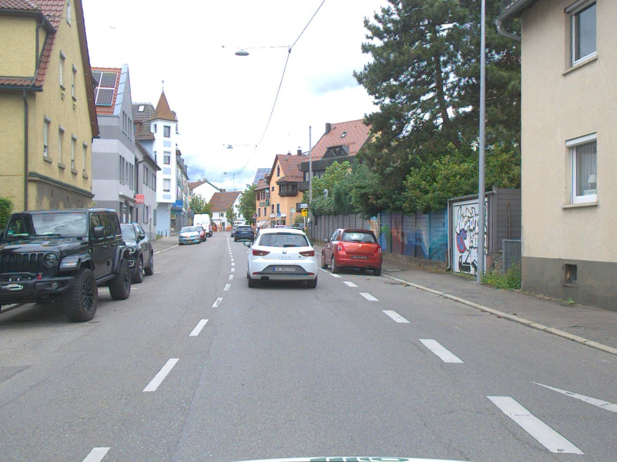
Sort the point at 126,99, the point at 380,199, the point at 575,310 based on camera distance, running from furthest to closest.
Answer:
the point at 126,99 > the point at 380,199 > the point at 575,310

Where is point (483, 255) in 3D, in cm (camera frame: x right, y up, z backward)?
(497, -66, -1757)

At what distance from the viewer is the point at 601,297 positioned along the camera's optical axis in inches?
490

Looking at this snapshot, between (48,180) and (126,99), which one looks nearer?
(48,180)

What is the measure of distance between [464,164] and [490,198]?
322 centimetres

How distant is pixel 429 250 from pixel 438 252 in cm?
88

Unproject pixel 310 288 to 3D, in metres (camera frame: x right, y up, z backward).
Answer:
(0.05, -1.37, -15.52)

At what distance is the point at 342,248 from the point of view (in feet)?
67.6

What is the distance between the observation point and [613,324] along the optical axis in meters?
10.3

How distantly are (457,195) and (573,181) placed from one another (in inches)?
288

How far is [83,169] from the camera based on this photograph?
96.4 feet

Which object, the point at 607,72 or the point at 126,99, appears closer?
the point at 607,72

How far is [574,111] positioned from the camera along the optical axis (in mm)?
13399

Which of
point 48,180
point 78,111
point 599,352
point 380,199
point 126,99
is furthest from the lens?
point 126,99

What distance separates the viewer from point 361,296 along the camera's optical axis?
1413 cm

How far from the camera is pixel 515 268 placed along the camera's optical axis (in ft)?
54.6

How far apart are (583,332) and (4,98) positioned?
2013cm

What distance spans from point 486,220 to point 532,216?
317cm

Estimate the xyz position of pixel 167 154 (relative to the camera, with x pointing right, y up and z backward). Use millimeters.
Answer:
(-16685, 8617, -74252)

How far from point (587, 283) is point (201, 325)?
8.29 meters

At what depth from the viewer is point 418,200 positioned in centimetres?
2203

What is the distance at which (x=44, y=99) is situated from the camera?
75.6ft

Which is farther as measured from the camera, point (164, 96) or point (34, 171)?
point (164, 96)
